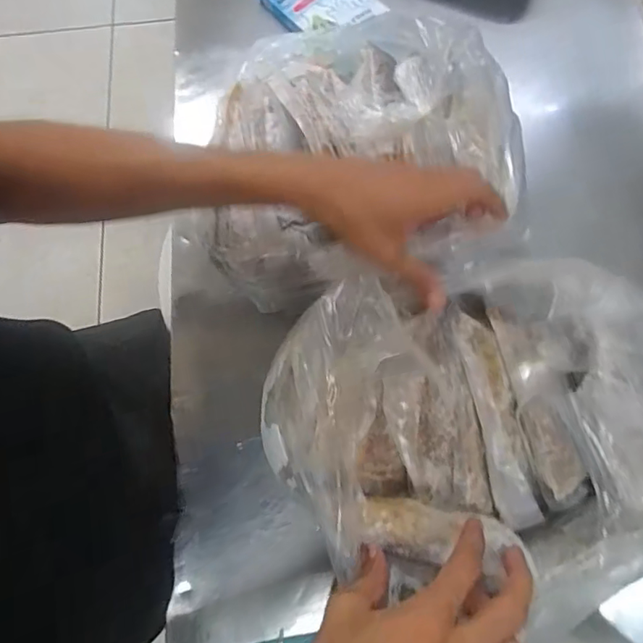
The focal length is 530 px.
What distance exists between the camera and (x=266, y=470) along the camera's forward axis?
0.609m

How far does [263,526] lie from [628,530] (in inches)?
13.61

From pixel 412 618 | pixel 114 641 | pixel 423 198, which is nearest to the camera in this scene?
pixel 412 618

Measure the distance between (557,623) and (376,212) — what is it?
0.291 m

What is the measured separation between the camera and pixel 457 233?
0.420 metres

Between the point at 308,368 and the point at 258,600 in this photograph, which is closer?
the point at 308,368

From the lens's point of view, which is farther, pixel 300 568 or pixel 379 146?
pixel 300 568

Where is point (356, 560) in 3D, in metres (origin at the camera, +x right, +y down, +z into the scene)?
(0.026, 0.162, 0.410)

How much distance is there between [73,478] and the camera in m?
0.441

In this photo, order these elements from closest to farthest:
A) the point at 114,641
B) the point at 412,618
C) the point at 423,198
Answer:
the point at 412,618 < the point at 423,198 < the point at 114,641

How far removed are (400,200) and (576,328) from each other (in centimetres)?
15.1

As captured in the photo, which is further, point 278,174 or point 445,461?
point 445,461

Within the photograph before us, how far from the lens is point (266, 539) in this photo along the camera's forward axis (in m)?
0.596

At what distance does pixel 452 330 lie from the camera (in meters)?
0.464

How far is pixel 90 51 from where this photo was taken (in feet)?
5.818

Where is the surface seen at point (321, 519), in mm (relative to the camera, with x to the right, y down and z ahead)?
(1, 142, 430)

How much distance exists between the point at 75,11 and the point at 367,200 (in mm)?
1984

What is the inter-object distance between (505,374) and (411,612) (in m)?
0.195

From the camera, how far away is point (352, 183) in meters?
0.354

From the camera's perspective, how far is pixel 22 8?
1.759m

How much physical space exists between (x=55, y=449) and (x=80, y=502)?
0.045 metres

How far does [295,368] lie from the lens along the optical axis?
1.481 feet

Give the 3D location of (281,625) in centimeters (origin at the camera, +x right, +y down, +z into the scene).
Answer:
(-3.7, 28.2, 57.1)
